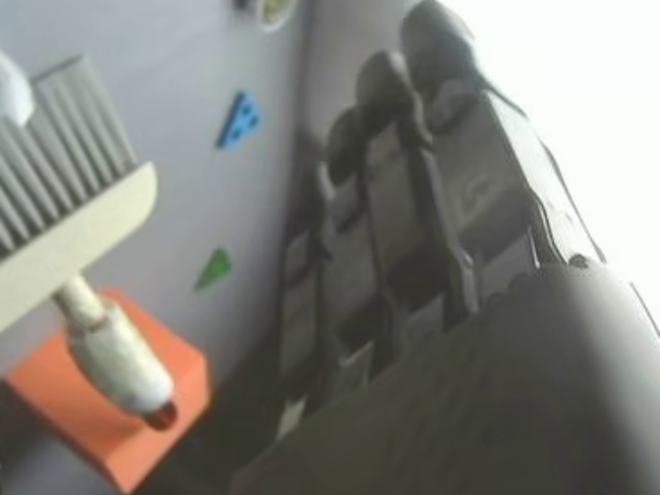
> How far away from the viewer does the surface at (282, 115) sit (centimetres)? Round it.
Around 55 cm.
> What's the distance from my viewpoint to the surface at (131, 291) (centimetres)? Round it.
I'd estimate 50 cm.
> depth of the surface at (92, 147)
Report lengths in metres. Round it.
Roughly 0.33 m from the viewpoint.
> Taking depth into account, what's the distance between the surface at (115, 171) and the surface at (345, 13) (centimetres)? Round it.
It comes to 24 cm.
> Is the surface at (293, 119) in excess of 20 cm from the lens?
yes
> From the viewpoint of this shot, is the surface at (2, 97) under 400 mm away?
yes
